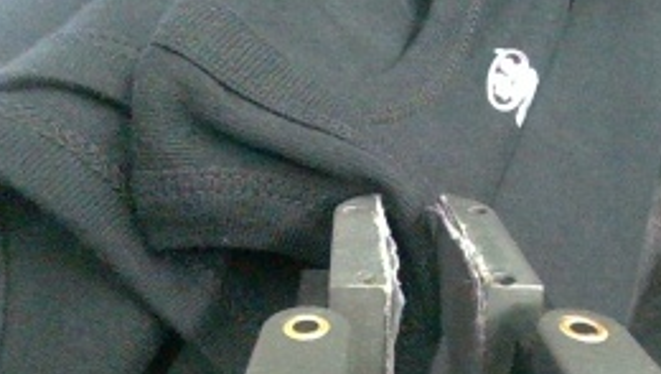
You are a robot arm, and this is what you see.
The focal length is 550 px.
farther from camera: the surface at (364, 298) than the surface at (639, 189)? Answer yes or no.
no
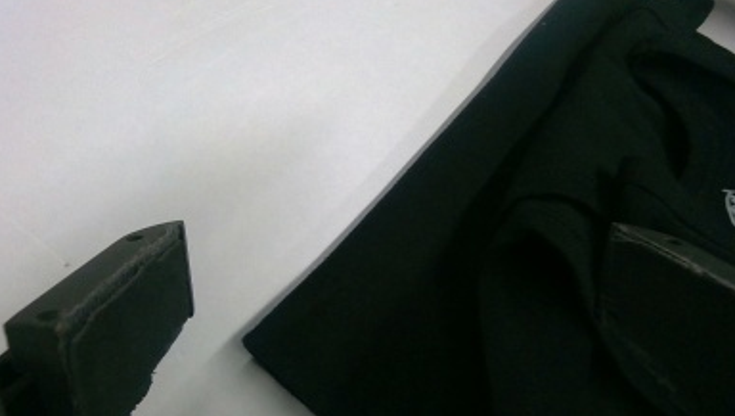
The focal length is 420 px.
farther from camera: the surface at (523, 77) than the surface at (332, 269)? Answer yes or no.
yes
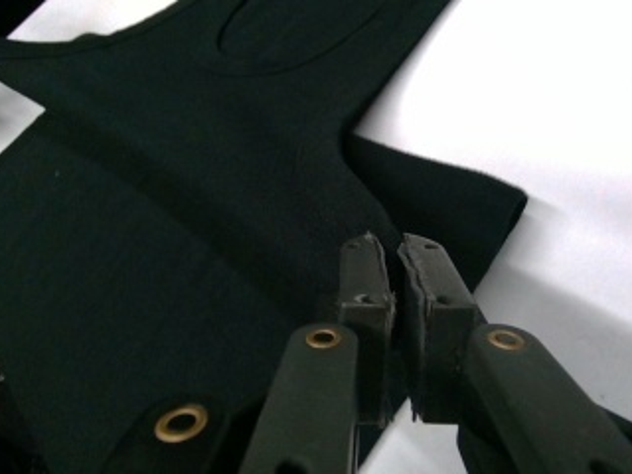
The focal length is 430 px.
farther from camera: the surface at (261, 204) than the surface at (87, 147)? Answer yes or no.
no
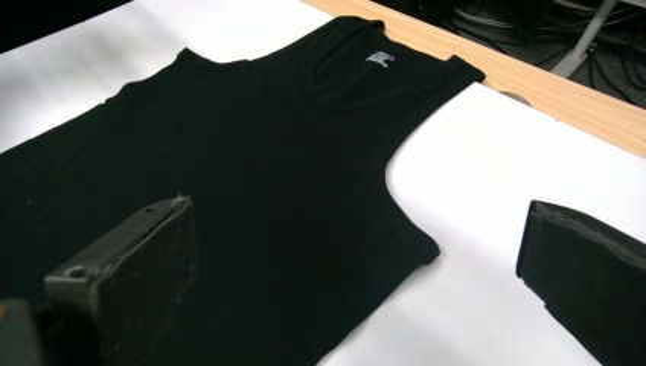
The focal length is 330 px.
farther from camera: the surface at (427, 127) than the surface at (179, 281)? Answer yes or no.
yes
